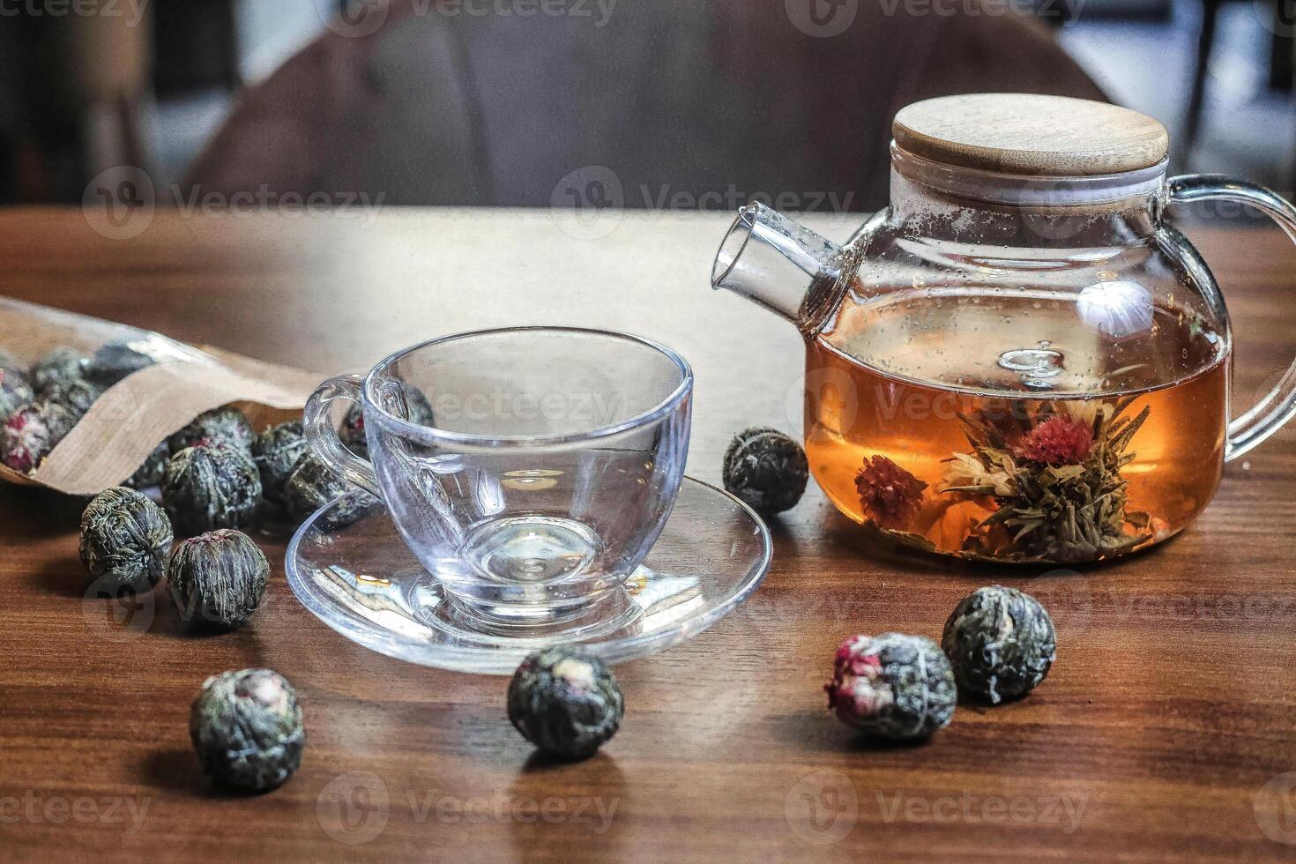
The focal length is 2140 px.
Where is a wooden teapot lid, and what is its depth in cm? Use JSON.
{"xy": [1029, 135], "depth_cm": 62.0}
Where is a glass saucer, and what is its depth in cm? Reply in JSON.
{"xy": [621, 629], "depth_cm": 59.4}
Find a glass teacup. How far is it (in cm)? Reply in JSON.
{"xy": [518, 463], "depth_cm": 59.0}
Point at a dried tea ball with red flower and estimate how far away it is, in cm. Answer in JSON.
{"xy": [892, 685], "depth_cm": 54.6}
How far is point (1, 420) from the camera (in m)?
0.713
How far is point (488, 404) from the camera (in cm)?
69.6
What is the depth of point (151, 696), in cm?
57.7
